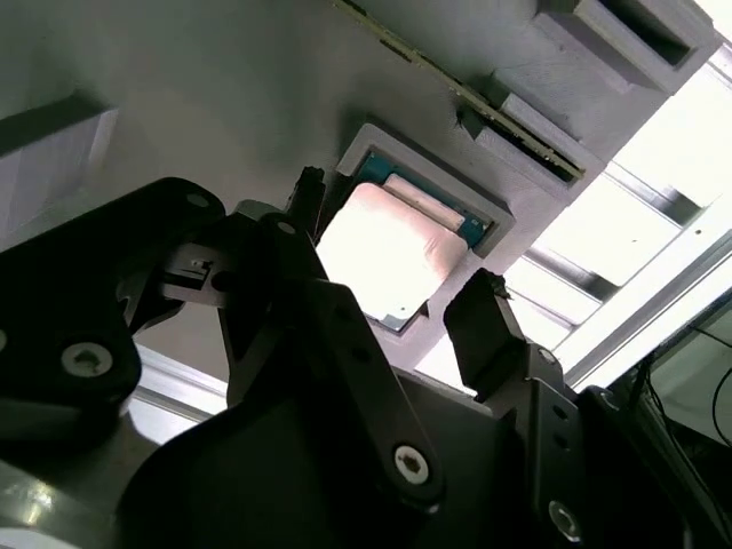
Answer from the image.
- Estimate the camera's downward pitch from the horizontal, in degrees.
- 57°.
